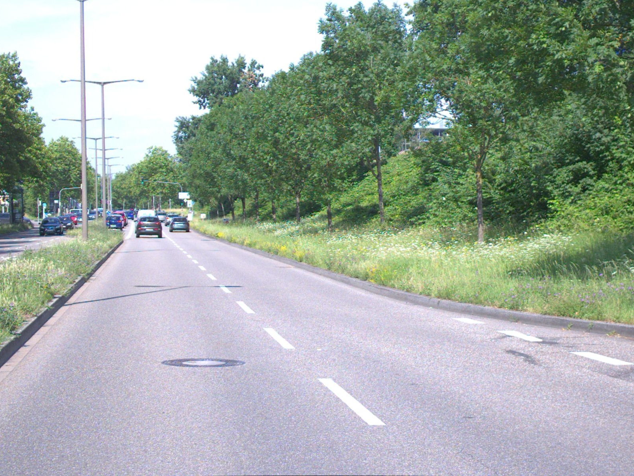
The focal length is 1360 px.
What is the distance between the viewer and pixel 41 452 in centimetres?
832

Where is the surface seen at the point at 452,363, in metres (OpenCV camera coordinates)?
(1.37, 1.27, 13.77)

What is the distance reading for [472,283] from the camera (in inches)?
910

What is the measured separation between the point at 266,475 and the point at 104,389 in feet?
13.4

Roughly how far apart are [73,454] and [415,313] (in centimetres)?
1307

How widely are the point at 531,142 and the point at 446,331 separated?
2666 cm

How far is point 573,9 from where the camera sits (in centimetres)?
2087

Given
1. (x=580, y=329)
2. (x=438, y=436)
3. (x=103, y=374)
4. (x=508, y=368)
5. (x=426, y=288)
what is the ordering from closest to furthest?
1. (x=438, y=436)
2. (x=103, y=374)
3. (x=508, y=368)
4. (x=580, y=329)
5. (x=426, y=288)

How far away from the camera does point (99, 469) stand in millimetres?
7859

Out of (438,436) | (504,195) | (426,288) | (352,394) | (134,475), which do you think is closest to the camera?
(134,475)

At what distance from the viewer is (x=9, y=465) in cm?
790

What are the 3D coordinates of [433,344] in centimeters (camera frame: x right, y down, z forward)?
(137, 124, 1591)

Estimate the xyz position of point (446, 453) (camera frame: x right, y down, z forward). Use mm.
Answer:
(794, 1310, 8341)

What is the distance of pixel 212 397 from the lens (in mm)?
10836

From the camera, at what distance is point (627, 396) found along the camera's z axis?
1122 cm

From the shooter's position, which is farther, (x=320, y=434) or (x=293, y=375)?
(x=293, y=375)

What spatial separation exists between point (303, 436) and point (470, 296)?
45.1ft

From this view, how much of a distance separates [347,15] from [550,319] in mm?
33235

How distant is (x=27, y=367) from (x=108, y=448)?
187 inches

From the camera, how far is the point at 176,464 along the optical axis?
7.95m

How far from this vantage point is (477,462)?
8078 mm

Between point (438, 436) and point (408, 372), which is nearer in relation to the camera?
point (438, 436)
